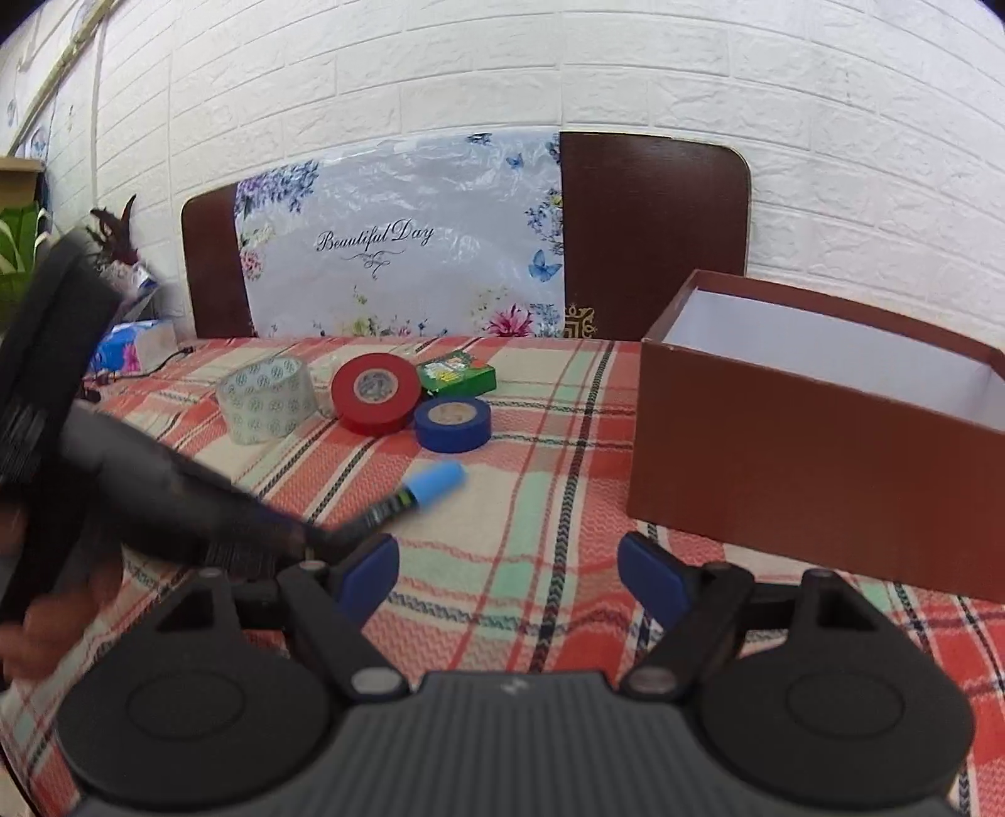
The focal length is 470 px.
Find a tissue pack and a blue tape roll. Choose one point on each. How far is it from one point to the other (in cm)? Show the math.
Tissue pack: at (132, 342), depth ≈ 48.8 cm
Blue tape roll: at (453, 423), depth ≈ 31.9 cm
Gap in the image plane ≈ 51.3 cm
Depth gap = 48.8 - 31.9 = 16.9 cm
Straight-line distance = √(gap in the image plane² + depth gap²) = √(51.3² + 16.9²) = 54.0 cm
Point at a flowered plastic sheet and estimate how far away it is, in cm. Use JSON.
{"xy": [402, 239], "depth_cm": 51.0}
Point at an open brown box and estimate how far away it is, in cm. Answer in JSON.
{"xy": [817, 440], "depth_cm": 17.2}
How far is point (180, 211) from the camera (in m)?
0.577
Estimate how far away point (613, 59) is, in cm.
37.9
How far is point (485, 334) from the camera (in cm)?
54.5
